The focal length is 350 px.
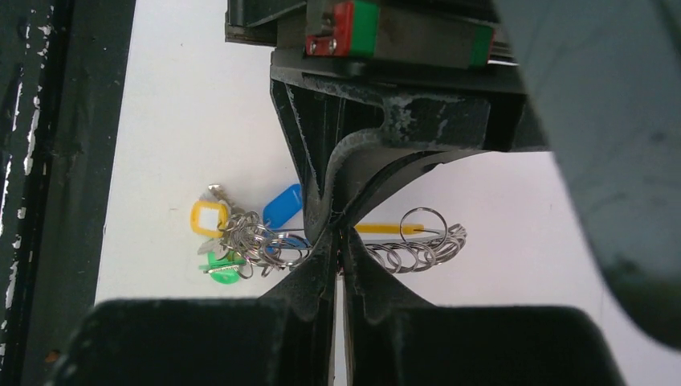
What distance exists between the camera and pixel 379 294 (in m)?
0.079

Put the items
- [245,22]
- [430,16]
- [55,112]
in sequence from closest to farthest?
[430,16] < [245,22] < [55,112]

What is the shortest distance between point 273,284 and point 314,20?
25.5cm

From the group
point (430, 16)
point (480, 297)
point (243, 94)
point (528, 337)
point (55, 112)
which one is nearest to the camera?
point (528, 337)

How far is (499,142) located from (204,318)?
0.222ft

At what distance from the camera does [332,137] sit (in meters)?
0.125

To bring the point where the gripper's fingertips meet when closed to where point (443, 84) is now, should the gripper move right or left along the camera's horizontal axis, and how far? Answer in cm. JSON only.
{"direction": "right", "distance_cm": 2.1}

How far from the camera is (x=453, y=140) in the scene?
0.225 feet

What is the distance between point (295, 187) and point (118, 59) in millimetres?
153

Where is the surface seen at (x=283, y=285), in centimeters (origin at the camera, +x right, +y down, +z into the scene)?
(-1.5, 2.3, 8.6)

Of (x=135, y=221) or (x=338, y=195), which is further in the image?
(x=135, y=221)

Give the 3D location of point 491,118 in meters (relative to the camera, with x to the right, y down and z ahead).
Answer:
(0.032, -0.016, 0.075)

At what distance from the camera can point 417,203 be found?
362mm

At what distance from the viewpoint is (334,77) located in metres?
0.082

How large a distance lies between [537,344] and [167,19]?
11.42 inches

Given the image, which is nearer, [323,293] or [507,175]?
[323,293]

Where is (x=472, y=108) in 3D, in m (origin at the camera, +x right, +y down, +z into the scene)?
(0.025, -0.017, 0.068)

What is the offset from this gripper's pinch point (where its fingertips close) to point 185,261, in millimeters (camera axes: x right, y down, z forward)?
(-115, 33, 103)

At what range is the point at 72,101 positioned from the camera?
222mm

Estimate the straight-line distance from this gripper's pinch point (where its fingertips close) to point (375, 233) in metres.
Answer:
0.190

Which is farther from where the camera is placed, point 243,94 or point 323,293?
point 243,94

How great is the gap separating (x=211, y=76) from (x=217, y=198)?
91mm

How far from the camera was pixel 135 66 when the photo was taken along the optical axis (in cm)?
23.4

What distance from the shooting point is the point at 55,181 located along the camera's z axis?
0.219 metres

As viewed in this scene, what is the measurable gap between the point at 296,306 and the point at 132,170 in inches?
8.53

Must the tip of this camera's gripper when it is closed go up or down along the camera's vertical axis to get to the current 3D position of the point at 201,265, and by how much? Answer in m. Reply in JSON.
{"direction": "down", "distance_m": 0.037}

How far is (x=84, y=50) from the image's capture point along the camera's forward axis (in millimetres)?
225
